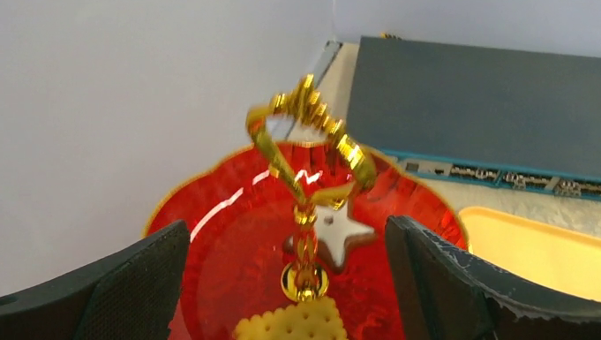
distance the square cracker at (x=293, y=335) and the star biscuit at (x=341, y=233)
Best guess: 0.056 m.
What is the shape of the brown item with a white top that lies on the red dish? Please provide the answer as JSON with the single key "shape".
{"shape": "star"}
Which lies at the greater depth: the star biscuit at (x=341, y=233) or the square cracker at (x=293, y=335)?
I'd go with the star biscuit.
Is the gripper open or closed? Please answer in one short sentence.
The gripper is open.
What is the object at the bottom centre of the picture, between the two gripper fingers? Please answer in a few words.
A yellow biscuit with scalloped edges
